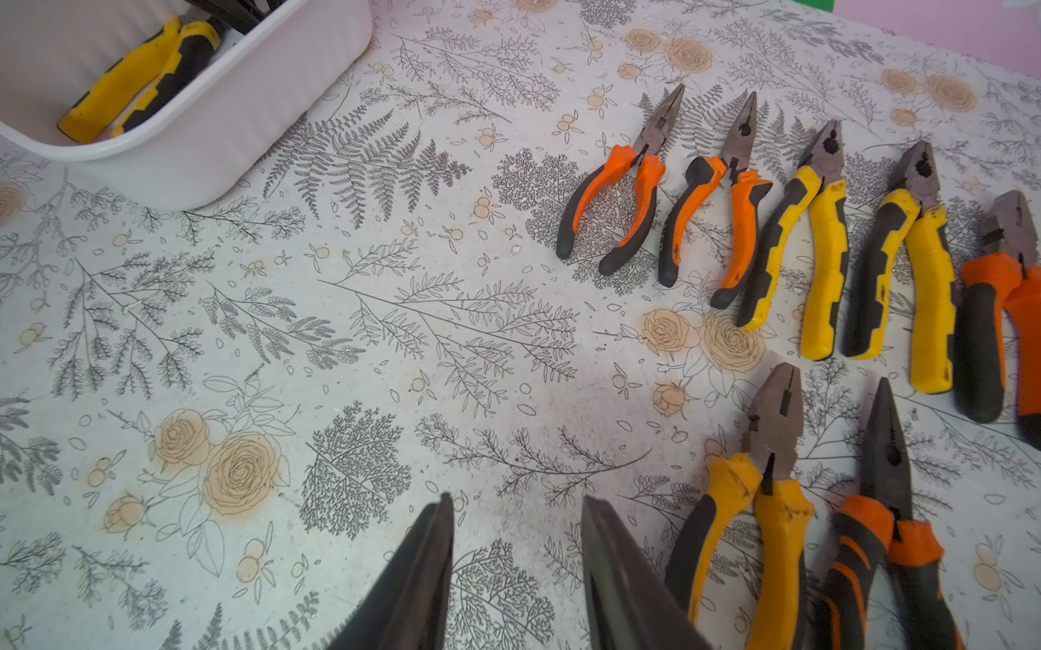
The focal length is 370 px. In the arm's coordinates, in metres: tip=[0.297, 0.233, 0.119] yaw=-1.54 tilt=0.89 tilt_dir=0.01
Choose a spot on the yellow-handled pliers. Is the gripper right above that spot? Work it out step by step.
Yellow-handled pliers: pixel (753, 475)
Spot straight below the gripper: (506, 512)
Error right in the picture ≈ 0.122 m
Error up in the picture ≈ 0.017 m
Picture right, in the arm's axes = (cos(yaw), sin(yaw)) = (cos(-1.54), sin(-1.54)) = (0.031, -1.000)
Picture up, in the arm's axes = (-sin(yaw), cos(yaw)) = (1.000, 0.031)
Move = error right × picture right + error up × picture up = 0.122 × (0.031, -1.000) + 0.017 × (1.000, 0.031) = (0.021, -0.121) m
New position = tip + move = (0.297, 0.233) + (0.021, -0.121) = (0.318, 0.112) m
Length of the move = √(0.021² + (-0.121)²) = 0.123 m
Lined up (within 0.02 m)? 0.123 ≥ 0.02, so no
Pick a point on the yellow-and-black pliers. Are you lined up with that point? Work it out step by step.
Yellow-and-black pliers: pixel (815, 190)
Spot straight below the gripper: (506, 512)
Error right in the picture ≈ 0.203 m
Error up in the picture ≈ 0.182 m
Picture right, in the arm's axes = (cos(yaw), sin(yaw)) = (cos(-1.54), sin(-1.54)) = (0.031, -1.000)
Picture up, in the arm's axes = (-sin(yaw), cos(yaw)) = (1.000, 0.031)
Move = error right × picture right + error up × picture up = 0.203 × (0.031, -1.000) + 0.182 × (1.000, 0.031) = (0.188, -0.197) m
New position = tip + move = (0.297, 0.233) + (0.188, -0.197) = (0.485, 0.036) m
Length of the move = √(0.188² + (-0.197)²) = 0.272 m
Lined up (within 0.02 m)? 0.272 ≥ 0.02, so no
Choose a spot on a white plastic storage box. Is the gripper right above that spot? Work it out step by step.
White plastic storage box: pixel (179, 161)
Spot straight below the gripper: (506, 512)
Error right in the picture ≈ -0.202 m
Error up in the picture ≈ 0.175 m
Picture right, in the arm's axes = (cos(yaw), sin(yaw)) = (cos(-1.54), sin(-1.54)) = (0.031, -1.000)
Picture up, in the arm's axes = (-sin(yaw), cos(yaw)) = (1.000, 0.031)
Move = error right × picture right + error up × picture up = -0.202 × (0.031, -1.000) + 0.175 × (1.000, 0.031) = (0.169, 0.207) m
New position = tip + move = (0.297, 0.233) + (0.169, 0.207) = (0.466, 0.440) m
Length of the move = √(0.169² + 0.207²) = 0.267 m
Lined up (within 0.02 m)? 0.267 ≥ 0.02, so no
